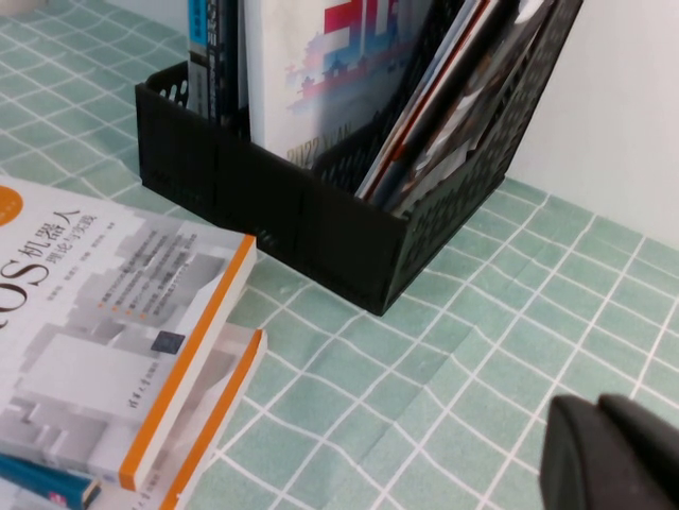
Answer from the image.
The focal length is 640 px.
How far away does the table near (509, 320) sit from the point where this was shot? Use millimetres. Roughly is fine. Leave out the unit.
489
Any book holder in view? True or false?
true
